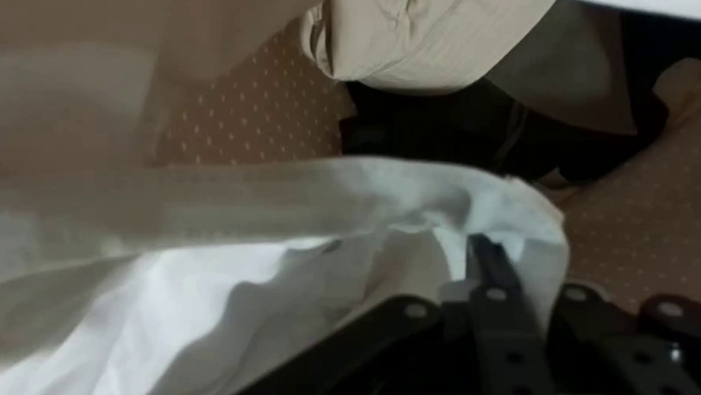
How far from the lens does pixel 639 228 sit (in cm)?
38.4

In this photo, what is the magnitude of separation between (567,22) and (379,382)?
33.3 centimetres

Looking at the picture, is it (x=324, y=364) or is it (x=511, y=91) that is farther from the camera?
(x=511, y=91)

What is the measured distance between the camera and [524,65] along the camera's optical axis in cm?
38.4

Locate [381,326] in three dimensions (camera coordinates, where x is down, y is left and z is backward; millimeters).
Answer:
(26, -6, -114)

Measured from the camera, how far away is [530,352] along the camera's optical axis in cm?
9.7

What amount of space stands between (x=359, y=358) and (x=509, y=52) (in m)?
0.323

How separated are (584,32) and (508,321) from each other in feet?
1.043

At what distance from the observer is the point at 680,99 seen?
1.324 feet

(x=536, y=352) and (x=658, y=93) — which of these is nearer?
(x=536, y=352)

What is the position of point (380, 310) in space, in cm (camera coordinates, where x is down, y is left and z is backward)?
(2.4, -0.6, -12.0)

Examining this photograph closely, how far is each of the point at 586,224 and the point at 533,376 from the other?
354 mm

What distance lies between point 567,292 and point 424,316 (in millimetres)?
35

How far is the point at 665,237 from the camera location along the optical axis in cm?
36.9

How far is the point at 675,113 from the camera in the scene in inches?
15.95

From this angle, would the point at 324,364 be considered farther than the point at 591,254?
No

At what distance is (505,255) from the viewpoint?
0.151 meters

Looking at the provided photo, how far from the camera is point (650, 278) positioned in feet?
1.195

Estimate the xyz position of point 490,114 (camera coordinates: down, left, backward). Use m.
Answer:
(-0.061, -0.103, -0.419)

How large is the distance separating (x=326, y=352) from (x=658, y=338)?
0.216 ft

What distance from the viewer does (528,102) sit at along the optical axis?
0.396 metres
